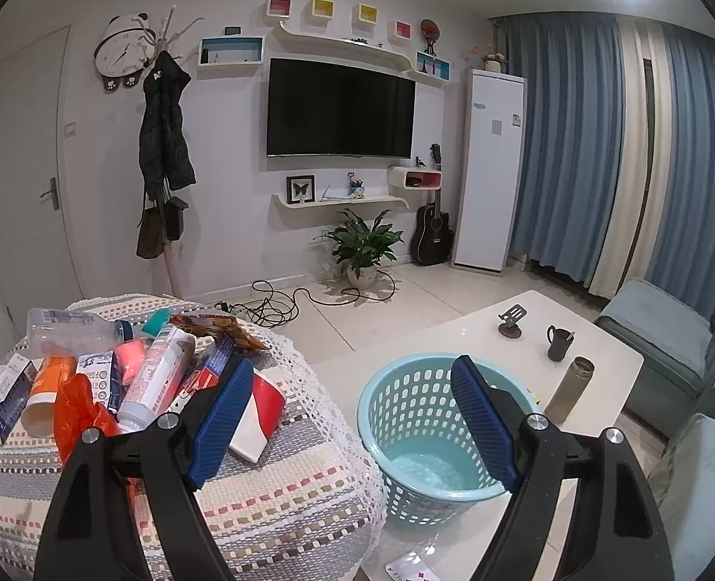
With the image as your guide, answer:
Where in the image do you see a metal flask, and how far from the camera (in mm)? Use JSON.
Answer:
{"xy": [573, 387], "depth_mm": 553}

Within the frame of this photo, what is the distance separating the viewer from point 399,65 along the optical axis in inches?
70.02

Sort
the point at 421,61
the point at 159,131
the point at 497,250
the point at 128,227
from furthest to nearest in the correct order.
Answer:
the point at 497,250 → the point at 421,61 → the point at 128,227 → the point at 159,131

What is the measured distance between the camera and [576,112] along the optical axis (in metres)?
1.648

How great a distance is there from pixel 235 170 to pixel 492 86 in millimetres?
2028

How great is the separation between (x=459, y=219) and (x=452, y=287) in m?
0.616

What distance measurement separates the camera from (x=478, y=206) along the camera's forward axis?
226.0cm

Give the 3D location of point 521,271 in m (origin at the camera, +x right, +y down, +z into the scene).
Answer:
(1.555, -0.176, 2.539)

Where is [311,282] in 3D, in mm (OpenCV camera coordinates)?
(-336, -55, 2168)

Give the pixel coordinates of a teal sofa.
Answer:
(658, 338)

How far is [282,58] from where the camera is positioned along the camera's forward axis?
4.442ft

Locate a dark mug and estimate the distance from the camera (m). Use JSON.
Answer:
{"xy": [558, 343], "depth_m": 0.815}

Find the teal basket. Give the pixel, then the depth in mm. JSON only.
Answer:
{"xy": [419, 397], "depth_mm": 509}

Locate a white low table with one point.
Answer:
[609, 353]

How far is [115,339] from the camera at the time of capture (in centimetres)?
29.4

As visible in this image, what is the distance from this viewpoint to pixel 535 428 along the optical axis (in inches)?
2.64

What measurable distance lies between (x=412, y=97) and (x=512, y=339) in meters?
1.870

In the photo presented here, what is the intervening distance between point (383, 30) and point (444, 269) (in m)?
2.040

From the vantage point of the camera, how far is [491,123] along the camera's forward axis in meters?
1.936

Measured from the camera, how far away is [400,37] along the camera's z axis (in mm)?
1634

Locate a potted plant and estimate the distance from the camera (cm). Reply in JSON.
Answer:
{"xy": [363, 246], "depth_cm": 183.8}

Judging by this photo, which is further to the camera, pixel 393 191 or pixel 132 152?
pixel 393 191

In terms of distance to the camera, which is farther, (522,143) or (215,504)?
(522,143)
